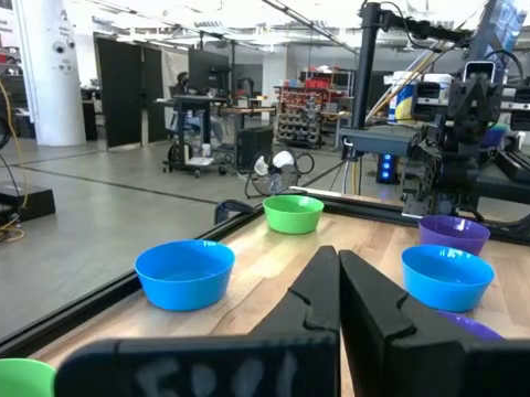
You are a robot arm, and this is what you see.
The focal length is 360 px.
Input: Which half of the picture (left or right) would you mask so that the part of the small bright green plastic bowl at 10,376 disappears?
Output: Left.
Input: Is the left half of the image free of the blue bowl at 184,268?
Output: No.
